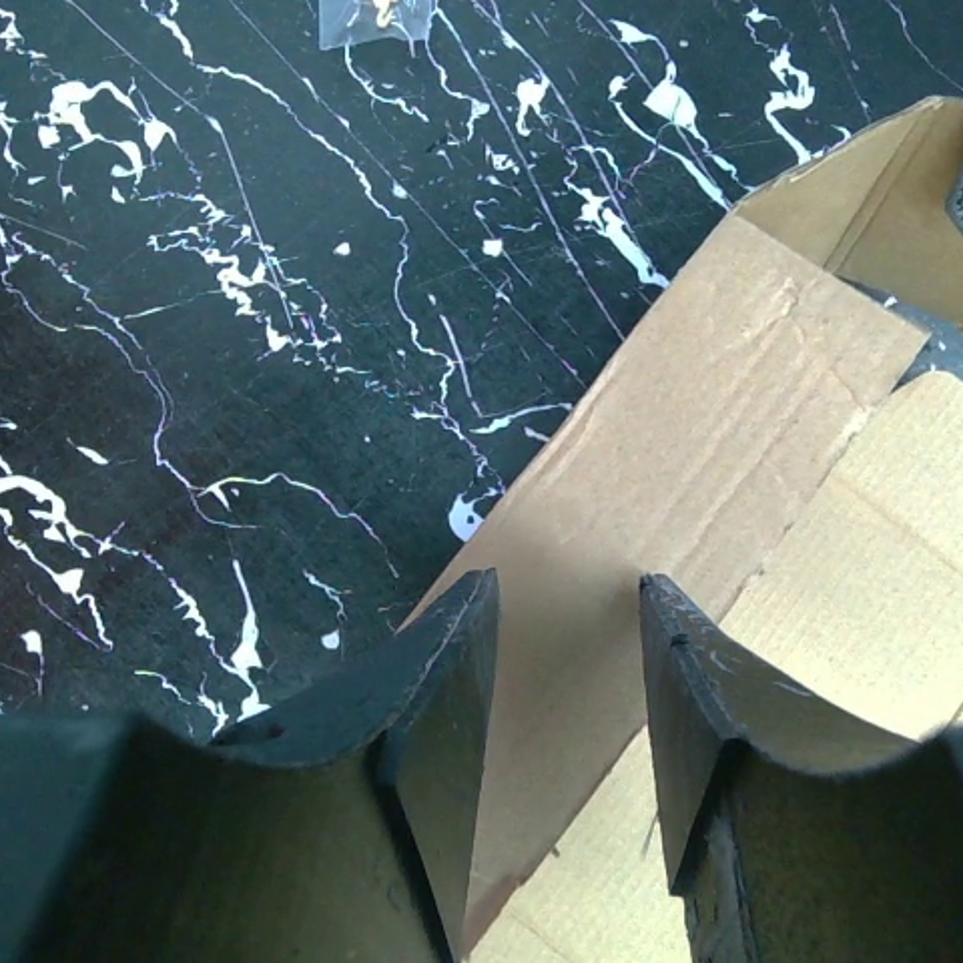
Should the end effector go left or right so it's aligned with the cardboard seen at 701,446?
right

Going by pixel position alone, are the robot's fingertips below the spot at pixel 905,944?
no

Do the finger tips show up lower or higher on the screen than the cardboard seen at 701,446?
lower

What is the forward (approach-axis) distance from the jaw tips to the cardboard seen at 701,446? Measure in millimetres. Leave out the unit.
29

